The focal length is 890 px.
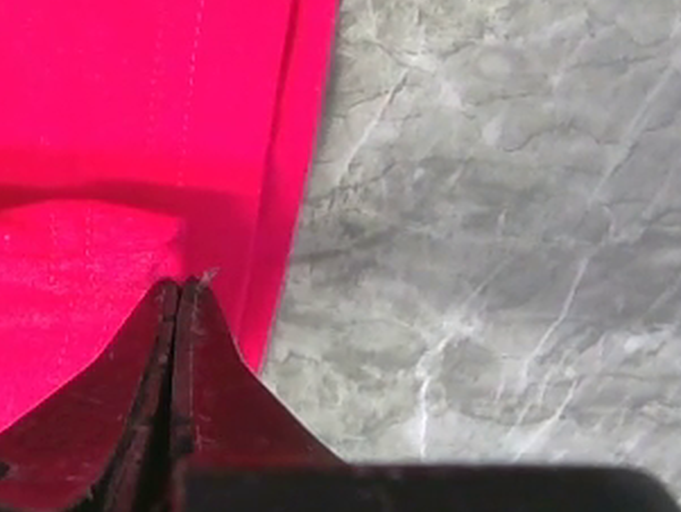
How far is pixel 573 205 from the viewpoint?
16.4 centimetres

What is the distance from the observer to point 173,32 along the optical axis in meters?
0.140

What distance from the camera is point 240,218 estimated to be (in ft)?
0.513

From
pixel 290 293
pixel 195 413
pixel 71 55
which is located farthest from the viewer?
pixel 290 293

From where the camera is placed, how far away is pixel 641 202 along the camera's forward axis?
0.538 feet

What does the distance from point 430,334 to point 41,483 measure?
0.381 ft

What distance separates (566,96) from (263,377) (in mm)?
80

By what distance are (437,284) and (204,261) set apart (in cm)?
4.4

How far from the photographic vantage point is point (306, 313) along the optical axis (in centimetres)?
17.5

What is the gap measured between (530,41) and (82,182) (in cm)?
7.9

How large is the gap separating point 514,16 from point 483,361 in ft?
0.226

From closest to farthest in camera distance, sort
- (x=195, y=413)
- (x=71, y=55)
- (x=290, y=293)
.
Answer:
(x=195, y=413), (x=71, y=55), (x=290, y=293)

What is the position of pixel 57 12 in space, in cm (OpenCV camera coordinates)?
(-4.6, -4.0, 13.8)

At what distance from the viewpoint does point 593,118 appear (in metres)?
0.156

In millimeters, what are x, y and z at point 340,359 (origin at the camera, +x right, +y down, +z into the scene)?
(-1, 20, 181)

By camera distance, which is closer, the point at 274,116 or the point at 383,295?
the point at 274,116

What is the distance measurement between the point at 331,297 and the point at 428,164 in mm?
33

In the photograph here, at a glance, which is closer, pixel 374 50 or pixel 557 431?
pixel 374 50

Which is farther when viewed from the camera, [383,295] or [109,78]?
[383,295]

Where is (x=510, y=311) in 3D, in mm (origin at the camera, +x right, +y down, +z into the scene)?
(31, 10, 176)

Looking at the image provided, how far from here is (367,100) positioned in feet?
0.501

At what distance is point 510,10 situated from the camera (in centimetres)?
14.5

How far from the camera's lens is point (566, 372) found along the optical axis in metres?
0.183
